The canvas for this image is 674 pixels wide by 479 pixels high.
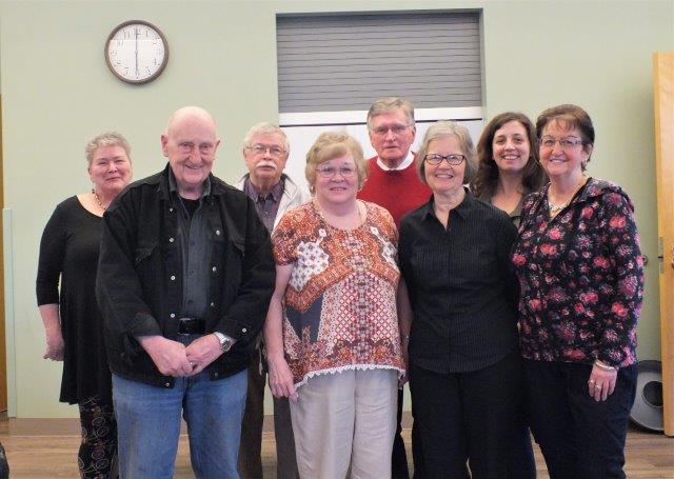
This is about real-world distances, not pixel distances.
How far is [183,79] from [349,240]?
7.92 ft

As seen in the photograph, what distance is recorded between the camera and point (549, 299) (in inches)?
75.1

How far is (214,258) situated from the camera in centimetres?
183

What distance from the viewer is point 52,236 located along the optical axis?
96.7 inches

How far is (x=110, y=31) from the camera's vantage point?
156 inches

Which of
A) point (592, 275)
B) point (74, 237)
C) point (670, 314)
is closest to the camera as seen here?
point (592, 275)

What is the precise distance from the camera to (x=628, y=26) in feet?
13.1

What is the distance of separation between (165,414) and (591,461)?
125cm

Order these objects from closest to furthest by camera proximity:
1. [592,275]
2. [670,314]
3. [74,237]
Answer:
[592,275] < [74,237] < [670,314]

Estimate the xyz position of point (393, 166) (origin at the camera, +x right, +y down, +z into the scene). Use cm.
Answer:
(24, -31, 267)

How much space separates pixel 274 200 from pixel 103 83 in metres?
1.94

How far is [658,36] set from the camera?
4.00 metres

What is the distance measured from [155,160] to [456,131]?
8.15 feet

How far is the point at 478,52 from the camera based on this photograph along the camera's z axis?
413 centimetres

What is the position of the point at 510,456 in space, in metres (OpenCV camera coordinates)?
(0.63, 0.79, 2.30)

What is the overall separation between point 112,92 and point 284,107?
108cm

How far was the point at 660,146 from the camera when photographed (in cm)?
371

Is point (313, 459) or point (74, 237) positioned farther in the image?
point (74, 237)

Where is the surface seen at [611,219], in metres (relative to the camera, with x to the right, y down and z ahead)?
(0.79, -0.06, 1.82)

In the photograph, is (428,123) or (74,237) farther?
(428,123)

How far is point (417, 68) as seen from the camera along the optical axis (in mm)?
4148

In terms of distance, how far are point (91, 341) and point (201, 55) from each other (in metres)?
2.18

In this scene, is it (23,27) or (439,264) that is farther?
(23,27)
